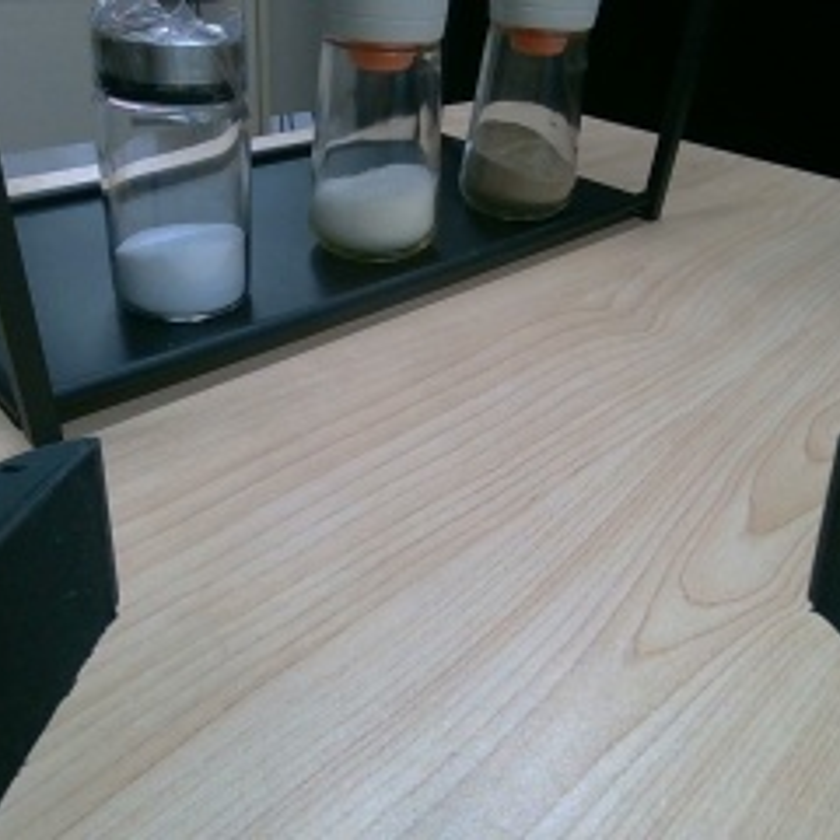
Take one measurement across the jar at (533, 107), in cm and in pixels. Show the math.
True size ≈ 5.7 cm
Edge pixels: (477, 100), (577, 113)
Apparent size = √((577 − 477)² + (113 − 100)²) = 101 px
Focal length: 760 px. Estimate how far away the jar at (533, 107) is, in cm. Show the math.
Distance = focal length × true size ÷ apparent size = 760 × 5.7 ÷ 101 = 42.9 cm
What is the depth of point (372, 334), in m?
0.34
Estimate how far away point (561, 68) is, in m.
0.41
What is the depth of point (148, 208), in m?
0.30
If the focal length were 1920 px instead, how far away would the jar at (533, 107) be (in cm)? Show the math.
Distance = focal length × true size ÷ apparent size = 1920 × 5.7 ÷ 101 = 108.4 cm
